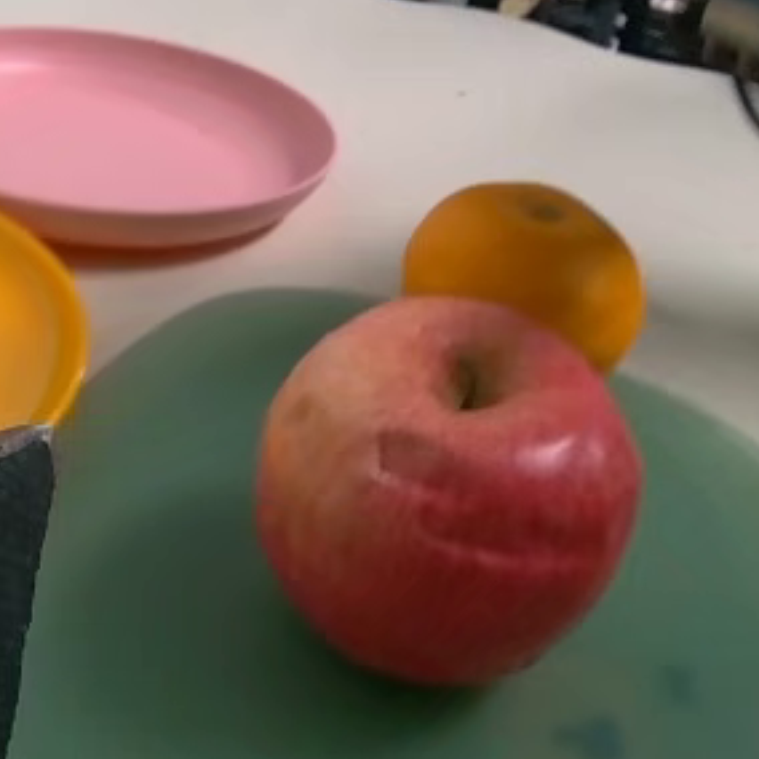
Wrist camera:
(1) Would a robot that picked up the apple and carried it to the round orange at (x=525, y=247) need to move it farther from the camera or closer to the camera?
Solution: farther
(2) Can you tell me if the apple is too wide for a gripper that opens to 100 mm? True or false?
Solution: false
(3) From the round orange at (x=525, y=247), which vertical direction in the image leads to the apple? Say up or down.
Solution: down
